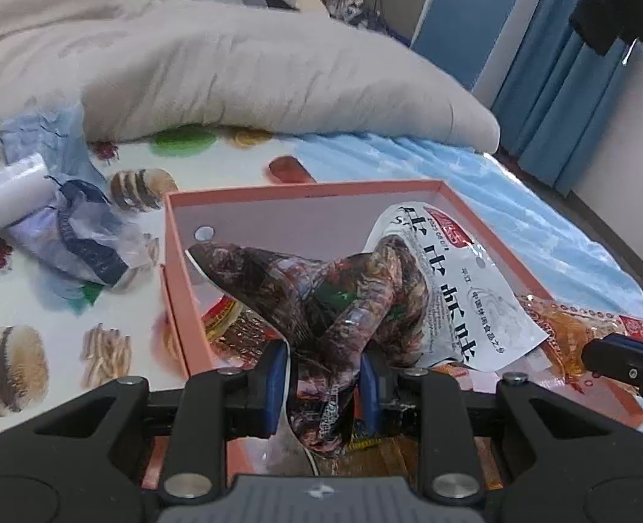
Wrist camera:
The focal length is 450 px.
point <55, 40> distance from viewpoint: 53 cm
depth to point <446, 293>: 22 cm
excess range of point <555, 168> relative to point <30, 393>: 174 cm
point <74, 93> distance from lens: 48 cm
